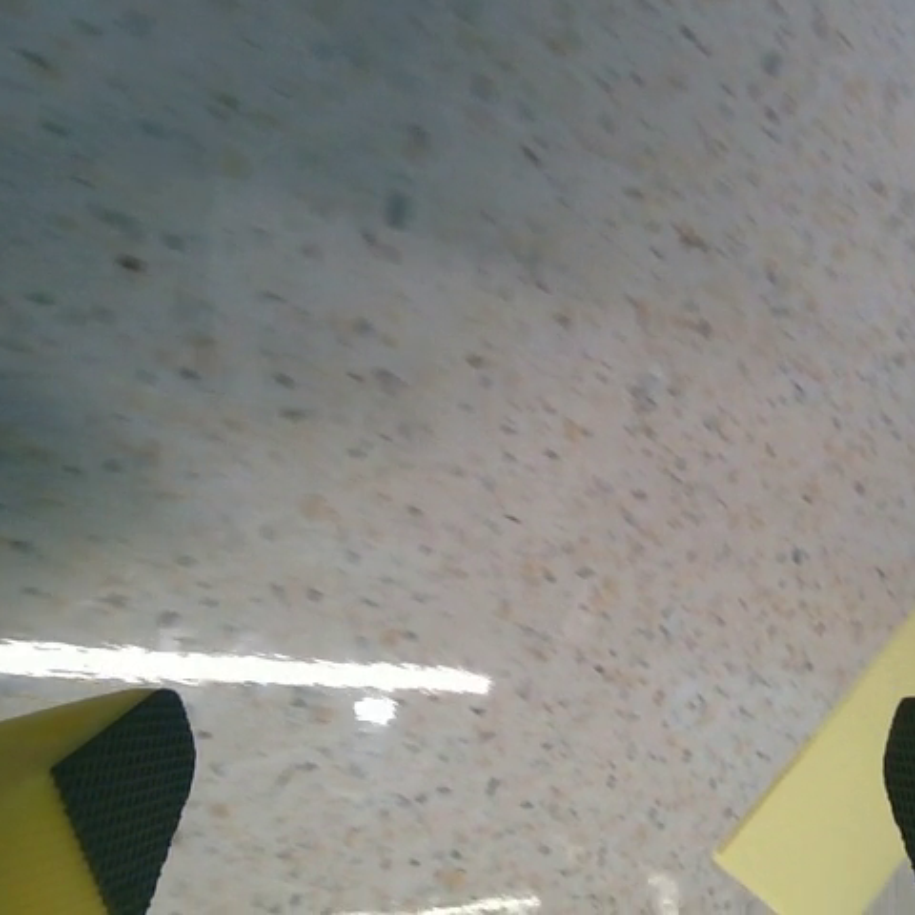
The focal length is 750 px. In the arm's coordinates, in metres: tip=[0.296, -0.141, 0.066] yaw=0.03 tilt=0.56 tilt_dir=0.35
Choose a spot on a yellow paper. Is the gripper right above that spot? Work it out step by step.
Yellow paper: at (816, 849)
Spot straight below the gripper: (386, 562)
Error right in the picture ≈ 0.139 m
Error up in the picture ≈ -0.138 m
Picture right, in the arm's axes = (cos(yaw), sin(yaw)) = (cos(0.03), sin(0.03)) = (1.000, 0.030)
Picture up, in the arm's axes = (-sin(yaw), cos(yaw)) = (-0.030, 1.000)
Move = error right * picture right + error up * picture up = 0.139 * (1.000, 0.030) + (-0.138) * (-0.030, 1.000) = (0.143, -0.134) m
Target = tip + move = (0.296, -0.141) + (0.143, -0.134) = (0.439, -0.275) m
Distance to move = sqrt(0.143^2 + (-0.134)^2) = 0.196 m
Lined up (within 0.02 m)? 0.196 >= 0.02, so no
